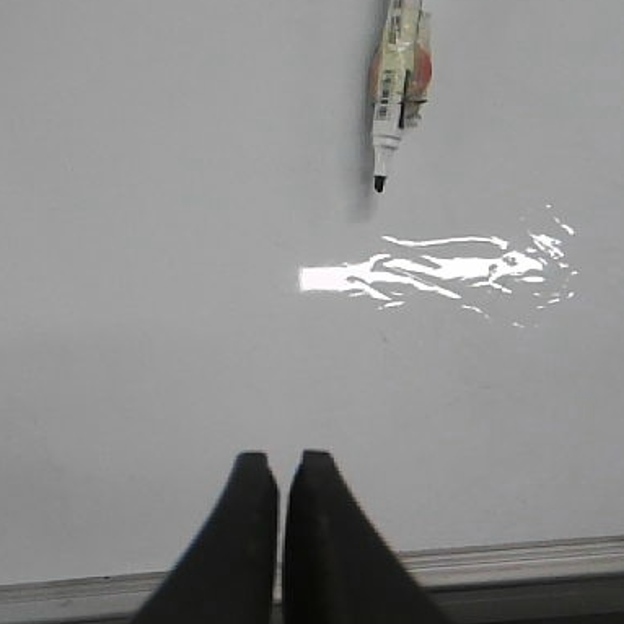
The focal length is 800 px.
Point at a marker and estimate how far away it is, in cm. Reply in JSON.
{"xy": [399, 61], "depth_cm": 37.6}
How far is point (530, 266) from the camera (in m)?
0.40
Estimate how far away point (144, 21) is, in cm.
39.7
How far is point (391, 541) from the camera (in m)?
0.39
